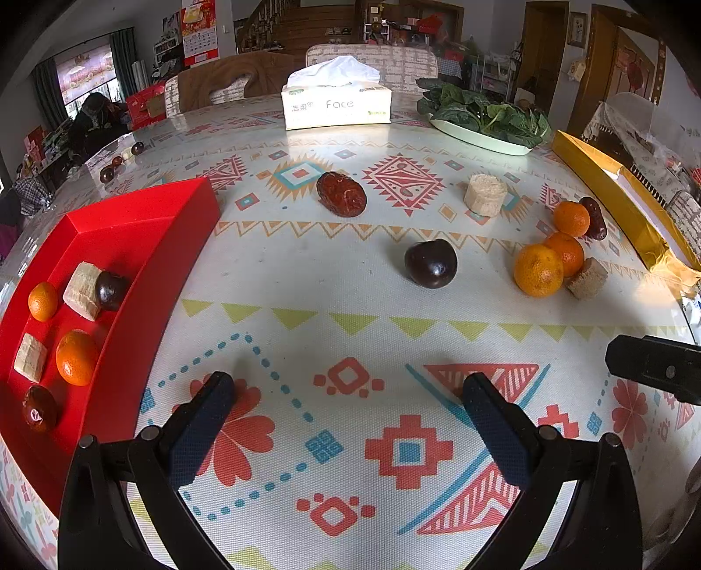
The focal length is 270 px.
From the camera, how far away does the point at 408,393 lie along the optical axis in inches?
4.47

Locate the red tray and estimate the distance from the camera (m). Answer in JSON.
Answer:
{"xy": [145, 246], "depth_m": 0.170}

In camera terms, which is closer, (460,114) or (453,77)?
(460,114)

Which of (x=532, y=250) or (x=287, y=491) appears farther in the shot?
(x=532, y=250)

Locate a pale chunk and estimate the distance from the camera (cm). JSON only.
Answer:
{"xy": [485, 194], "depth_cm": 17.6}

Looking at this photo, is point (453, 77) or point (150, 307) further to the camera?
point (453, 77)

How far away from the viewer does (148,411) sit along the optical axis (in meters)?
0.10

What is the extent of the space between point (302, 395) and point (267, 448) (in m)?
0.03

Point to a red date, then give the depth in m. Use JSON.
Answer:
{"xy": [341, 194], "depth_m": 0.168}

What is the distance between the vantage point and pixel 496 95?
8.208ft

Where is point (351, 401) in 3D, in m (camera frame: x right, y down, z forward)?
(0.001, 0.046, 0.112)

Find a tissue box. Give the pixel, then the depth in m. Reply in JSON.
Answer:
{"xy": [336, 104], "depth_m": 0.275}

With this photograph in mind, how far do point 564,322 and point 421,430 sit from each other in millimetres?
119

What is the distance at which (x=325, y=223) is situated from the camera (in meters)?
0.18

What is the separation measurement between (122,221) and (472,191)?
0.32 meters

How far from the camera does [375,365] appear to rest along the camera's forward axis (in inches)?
4.79

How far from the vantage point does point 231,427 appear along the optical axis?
4.02 inches

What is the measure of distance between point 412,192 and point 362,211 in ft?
0.17

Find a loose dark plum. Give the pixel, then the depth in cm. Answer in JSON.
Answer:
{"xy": [430, 263], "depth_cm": 13.2}

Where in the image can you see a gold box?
(614,197)

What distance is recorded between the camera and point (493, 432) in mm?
78

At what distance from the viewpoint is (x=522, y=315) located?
136 mm

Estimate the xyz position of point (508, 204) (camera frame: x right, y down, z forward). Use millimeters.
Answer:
(145, -83, 205)
